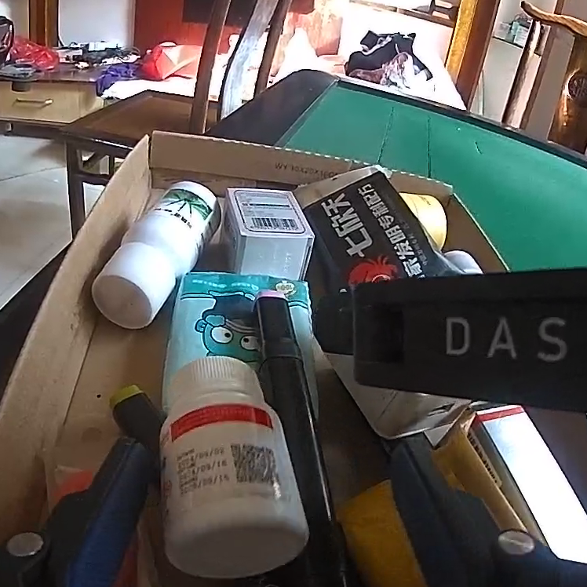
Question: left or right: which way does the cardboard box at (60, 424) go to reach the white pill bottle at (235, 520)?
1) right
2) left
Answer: 1

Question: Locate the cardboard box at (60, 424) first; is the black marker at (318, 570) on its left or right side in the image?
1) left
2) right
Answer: 2

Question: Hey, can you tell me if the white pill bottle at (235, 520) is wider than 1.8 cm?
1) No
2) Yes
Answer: 2

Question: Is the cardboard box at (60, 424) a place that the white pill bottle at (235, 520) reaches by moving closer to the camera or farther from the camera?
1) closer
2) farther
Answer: 2

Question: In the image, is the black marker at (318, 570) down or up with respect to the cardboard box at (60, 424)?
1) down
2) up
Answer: 1

